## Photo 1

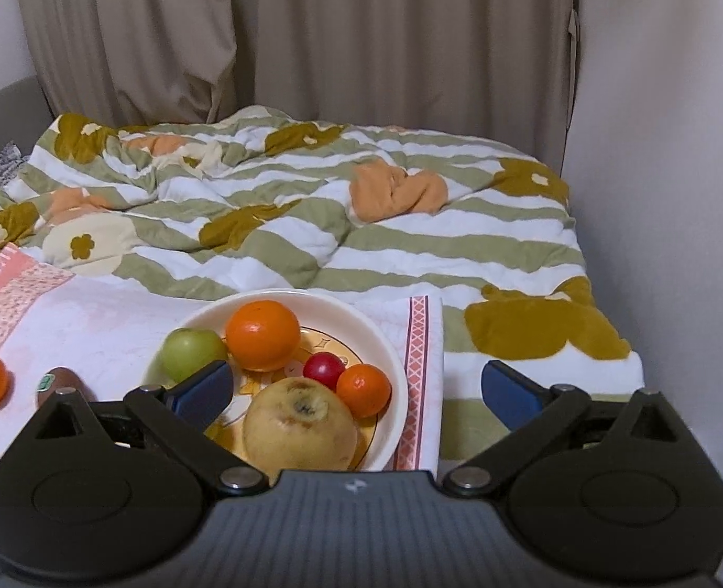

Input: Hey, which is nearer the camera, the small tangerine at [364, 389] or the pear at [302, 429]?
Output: pear
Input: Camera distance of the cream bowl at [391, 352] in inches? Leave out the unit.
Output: 11.0
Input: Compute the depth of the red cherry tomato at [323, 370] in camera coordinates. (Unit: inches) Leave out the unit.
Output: 10.7
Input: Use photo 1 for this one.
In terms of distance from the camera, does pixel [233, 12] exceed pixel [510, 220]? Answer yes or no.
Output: Yes
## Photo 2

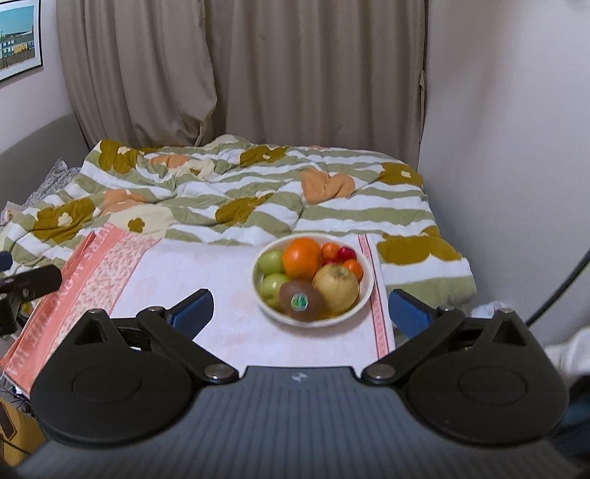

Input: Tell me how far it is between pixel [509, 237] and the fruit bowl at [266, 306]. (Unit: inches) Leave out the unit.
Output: 28.9
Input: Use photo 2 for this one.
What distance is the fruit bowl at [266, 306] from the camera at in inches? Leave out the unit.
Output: 15.1
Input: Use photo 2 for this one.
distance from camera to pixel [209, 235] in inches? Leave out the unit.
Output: 33.8
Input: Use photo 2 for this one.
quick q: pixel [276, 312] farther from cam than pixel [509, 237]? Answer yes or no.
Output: No
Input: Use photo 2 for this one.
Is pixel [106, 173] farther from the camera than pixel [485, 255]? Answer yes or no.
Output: Yes
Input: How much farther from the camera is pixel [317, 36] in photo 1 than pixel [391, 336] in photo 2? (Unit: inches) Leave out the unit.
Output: 28.8
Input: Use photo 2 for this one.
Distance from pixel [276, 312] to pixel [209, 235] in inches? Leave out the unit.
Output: 21.6
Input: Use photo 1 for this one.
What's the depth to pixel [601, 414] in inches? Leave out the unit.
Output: 3.0
